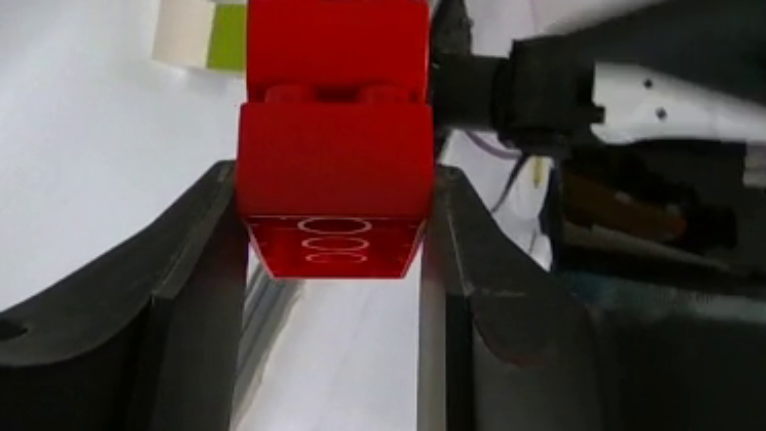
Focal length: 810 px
I'm about to grab the red lego near (335,142). How wide is it, in centimeters? Return JSON. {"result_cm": 3.1}
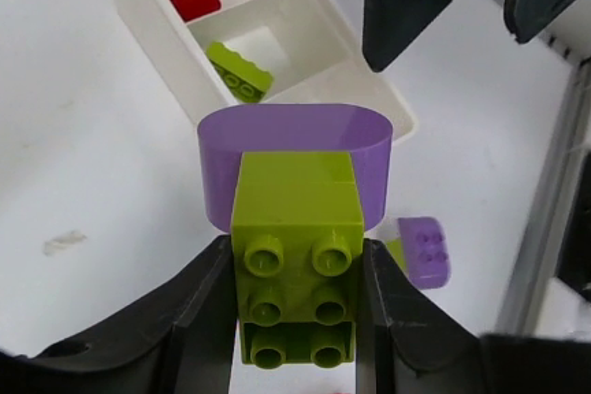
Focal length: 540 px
I'm about to grab the purple rounded brick near (427,261). How wide is it, in centimeters? Return JSON. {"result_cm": 3.7}
